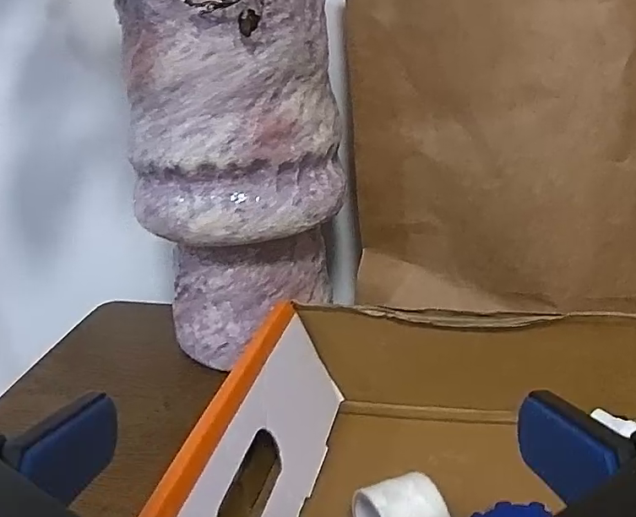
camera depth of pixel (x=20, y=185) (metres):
0.53
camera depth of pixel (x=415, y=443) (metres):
0.33
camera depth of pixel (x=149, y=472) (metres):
0.32
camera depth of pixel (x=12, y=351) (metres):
0.61
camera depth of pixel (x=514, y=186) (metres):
0.36
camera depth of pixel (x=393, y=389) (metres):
0.35
